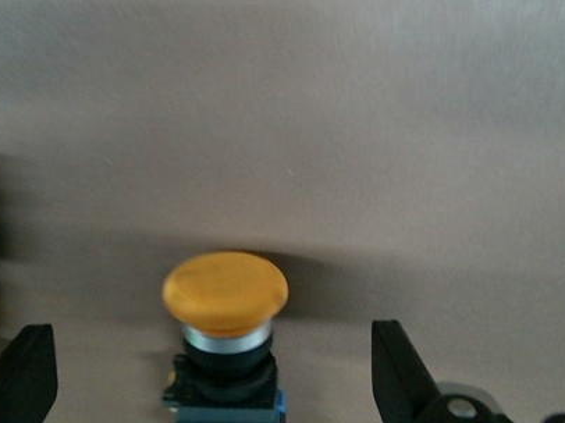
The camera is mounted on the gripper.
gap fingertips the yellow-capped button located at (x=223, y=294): 0.5 in.
